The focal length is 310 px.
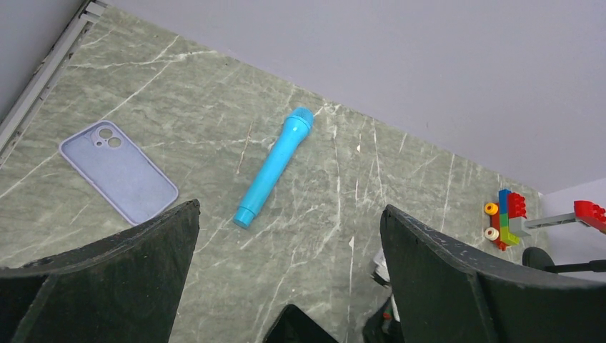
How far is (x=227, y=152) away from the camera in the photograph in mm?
504

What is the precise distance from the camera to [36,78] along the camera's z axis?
425 mm

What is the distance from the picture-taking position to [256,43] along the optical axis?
54.8cm

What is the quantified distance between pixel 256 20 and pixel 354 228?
393 millimetres

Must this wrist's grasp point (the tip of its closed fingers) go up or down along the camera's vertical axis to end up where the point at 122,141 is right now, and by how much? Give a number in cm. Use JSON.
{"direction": "up", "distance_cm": 6.4}

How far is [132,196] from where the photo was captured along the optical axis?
417 mm

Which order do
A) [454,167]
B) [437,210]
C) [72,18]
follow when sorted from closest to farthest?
[72,18], [437,210], [454,167]

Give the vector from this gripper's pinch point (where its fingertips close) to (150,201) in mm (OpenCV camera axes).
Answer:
(-204, 22, 275)

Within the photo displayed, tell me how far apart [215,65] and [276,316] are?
43.3cm

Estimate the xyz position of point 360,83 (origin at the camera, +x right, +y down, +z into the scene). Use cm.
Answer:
(11.4, -17.6, 60.0)

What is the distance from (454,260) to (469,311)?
1.5 centimetres

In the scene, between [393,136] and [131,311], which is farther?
[393,136]

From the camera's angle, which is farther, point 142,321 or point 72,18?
point 72,18

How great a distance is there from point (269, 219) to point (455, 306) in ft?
1.40

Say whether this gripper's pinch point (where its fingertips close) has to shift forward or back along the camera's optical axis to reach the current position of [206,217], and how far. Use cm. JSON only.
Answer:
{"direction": "forward", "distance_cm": 30.2}

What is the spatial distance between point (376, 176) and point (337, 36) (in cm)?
27.4

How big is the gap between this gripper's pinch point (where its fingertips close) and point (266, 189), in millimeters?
332

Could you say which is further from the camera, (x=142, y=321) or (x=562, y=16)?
(x=562, y=16)

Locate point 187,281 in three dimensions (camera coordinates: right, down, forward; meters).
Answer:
(-0.154, 0.144, 0.412)

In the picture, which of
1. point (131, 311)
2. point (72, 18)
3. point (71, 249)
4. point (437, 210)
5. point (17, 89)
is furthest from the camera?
point (437, 210)

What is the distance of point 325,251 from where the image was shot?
51.4 cm

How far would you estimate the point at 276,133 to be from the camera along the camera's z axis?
55.6 cm

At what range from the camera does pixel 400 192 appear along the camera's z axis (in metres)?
0.63

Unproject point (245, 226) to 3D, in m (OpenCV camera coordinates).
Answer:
(-0.084, 0.078, 0.458)

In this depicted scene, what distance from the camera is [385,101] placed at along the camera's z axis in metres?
0.64

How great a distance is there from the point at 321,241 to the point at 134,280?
441mm

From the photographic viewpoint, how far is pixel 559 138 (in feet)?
2.19
